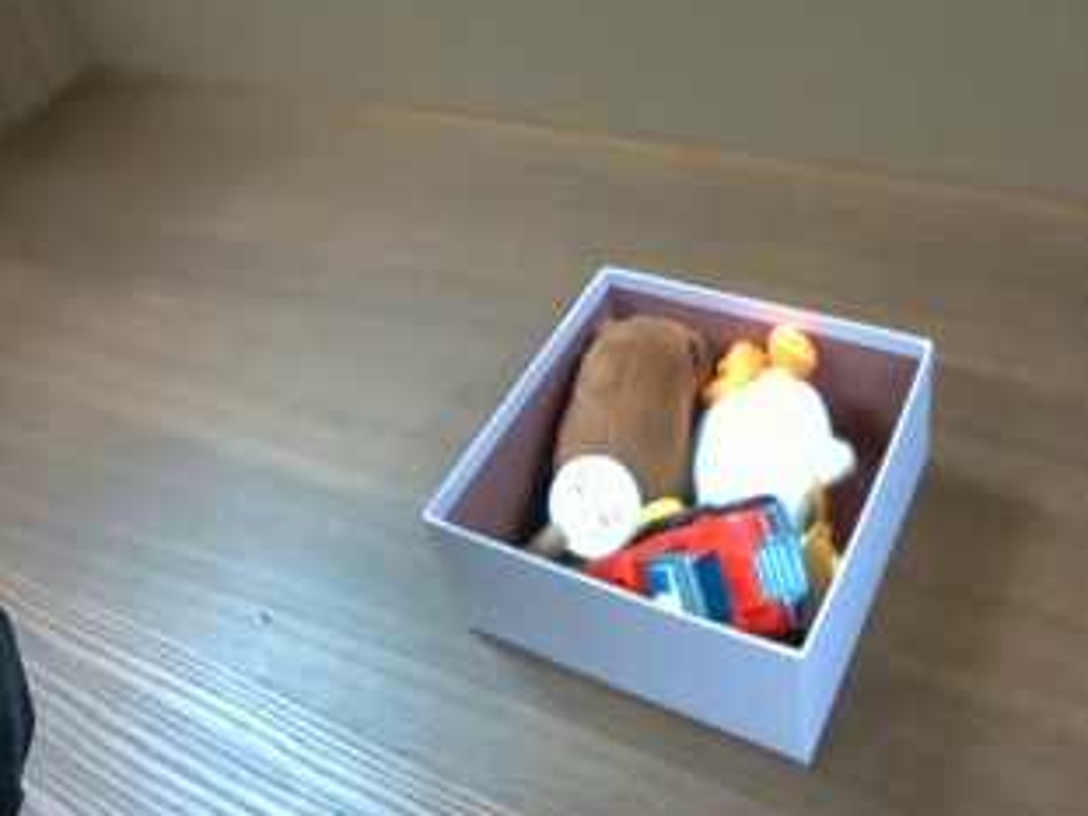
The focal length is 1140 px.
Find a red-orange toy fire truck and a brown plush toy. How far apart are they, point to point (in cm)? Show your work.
Red-orange toy fire truck: pixel (715, 565), depth ≈ 49.4 cm
Brown plush toy: pixel (645, 372), depth ≈ 58.6 cm
Difference across the image ≈ 7.9 cm
Depth difference = 58.6 - 49.4 = 9.2 cm
Straight-line distance = √(difference across the image² + depth difference²) = √(7.9² + 9.2²) = 12.1 cm
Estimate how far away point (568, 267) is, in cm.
80.1
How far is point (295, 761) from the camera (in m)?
0.545
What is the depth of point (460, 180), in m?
0.907
